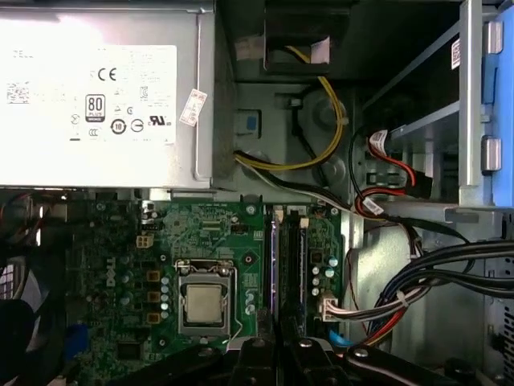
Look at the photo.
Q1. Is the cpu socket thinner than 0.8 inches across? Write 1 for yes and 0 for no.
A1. 0

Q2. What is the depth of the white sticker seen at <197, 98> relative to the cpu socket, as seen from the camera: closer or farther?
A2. closer

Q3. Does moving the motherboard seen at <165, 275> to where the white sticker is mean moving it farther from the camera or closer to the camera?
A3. closer

